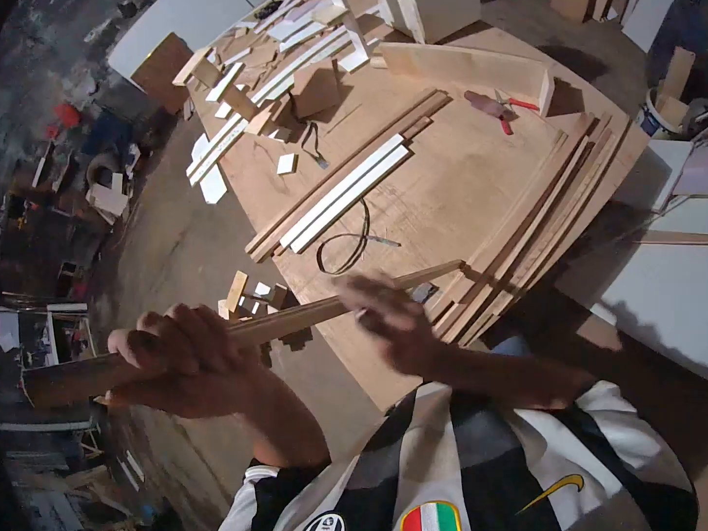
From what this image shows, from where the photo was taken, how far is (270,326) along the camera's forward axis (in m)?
0.258

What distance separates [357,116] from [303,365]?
4.702 ft

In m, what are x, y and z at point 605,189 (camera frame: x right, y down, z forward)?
(0.713, -0.212, 0.610)

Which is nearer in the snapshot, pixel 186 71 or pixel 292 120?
pixel 186 71

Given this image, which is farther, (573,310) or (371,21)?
(573,310)

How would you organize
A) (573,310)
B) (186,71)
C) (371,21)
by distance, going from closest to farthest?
(186,71) < (371,21) < (573,310)

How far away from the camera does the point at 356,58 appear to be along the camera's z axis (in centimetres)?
94.6

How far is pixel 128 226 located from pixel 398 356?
3.789m

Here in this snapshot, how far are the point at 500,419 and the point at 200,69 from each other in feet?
3.587

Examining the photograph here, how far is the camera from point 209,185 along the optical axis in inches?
44.85

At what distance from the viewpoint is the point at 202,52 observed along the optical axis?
2.236ft

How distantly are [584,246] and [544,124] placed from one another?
0.589 meters

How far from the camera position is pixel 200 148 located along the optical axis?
121.0cm

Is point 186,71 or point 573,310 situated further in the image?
point 573,310

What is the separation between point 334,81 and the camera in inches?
39.05

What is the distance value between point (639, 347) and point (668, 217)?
0.884 m

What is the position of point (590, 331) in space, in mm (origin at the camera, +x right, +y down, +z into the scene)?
(933, 287, 905)

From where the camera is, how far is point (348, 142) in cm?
91.9

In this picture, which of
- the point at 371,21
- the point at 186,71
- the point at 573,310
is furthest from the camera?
the point at 573,310

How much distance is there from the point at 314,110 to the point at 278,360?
1.428 m

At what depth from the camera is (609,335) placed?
809 mm

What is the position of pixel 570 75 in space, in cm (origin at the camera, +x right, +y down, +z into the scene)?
(71.7, -64.9, 66.1)

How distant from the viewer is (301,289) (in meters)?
0.903
